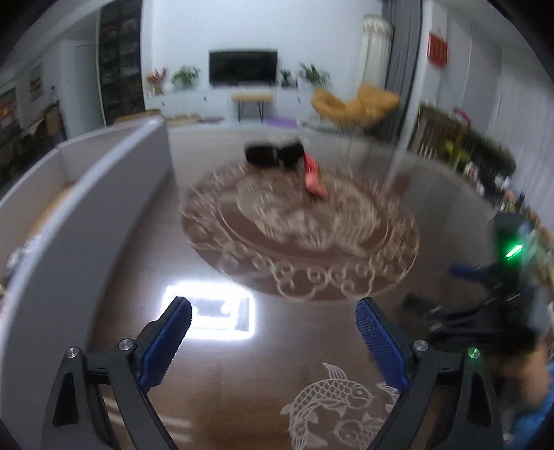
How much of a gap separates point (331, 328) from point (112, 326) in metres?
0.198

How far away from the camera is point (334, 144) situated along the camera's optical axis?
1.696 ft

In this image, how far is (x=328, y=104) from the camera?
6.186 feet

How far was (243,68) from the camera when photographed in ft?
7.279

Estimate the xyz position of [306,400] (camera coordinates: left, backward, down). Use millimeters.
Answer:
(-23, -120, 127)

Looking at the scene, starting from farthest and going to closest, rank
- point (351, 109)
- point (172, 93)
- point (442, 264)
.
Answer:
point (172, 93), point (351, 109), point (442, 264)

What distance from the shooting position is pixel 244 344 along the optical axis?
0.492 feet

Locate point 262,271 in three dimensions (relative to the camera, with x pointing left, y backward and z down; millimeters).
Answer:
(14, -208, 45)

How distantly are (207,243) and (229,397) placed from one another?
156 millimetres

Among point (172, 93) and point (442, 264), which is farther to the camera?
point (172, 93)

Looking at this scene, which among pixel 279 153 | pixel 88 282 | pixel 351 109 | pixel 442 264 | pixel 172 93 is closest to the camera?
pixel 88 282

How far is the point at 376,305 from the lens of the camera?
0.091 metres

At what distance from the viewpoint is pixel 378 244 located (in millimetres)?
257

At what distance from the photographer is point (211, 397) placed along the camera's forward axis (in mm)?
114

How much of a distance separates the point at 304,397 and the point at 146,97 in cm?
337.7

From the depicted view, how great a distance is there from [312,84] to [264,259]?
2.908m

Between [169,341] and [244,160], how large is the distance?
1.178 ft

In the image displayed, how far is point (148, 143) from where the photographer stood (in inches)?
10.67

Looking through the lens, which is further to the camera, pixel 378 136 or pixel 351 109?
pixel 378 136

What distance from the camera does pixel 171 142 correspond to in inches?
18.01

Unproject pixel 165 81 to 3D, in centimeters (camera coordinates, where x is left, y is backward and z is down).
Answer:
(146.8, -216.7, -195.7)

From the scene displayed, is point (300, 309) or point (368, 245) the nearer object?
point (300, 309)

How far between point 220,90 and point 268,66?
68.1cm
